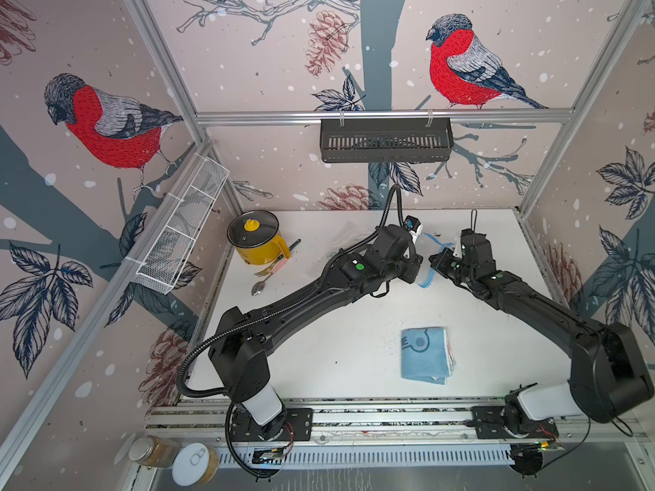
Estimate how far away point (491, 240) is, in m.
1.138
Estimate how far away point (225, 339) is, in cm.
44.7
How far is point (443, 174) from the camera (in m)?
1.152
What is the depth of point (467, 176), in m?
1.158
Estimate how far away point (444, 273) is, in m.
0.794
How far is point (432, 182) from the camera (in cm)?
117.9
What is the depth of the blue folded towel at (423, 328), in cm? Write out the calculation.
Physical size: about 12.8 cm
Opposite edges: (401, 329), (445, 328)
Apparent size = sqrt((445 - 401)^2 + (329 - 328)^2) = 44 px
Focal length: about 300 px
Distance = focal length * physical size / apparent size = 300 * 12.8 / 44 = 87.3 cm
